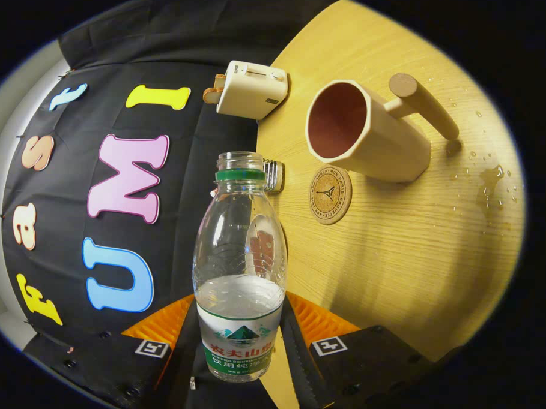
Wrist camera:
Of the round cork coaster at (330, 194) and the wooden table at (393, 261), the more distant from the viewpoint is the round cork coaster.
The actual distance between the spot at (283, 122) and the small ribbed metal cap at (274, 175) is close to 17.5 centimeters.
Relative to the camera, the small ribbed metal cap at (274, 175) sits at a depth of 43.4 centimeters.
The distance between the lens and the spot at (164, 203) is 58.8 centimeters.
Between the spot at (283, 122) and the spot at (316, 294), the one more in the foreground is the spot at (316, 294).
The spot at (311, 190) has a depth from the camera of 34.6 centimeters.
From where the picture was taken, the spot at (219, 219) is about 10.3 centimeters away.
The spot at (169, 191) has a depth from the camera of 59.9 centimeters.
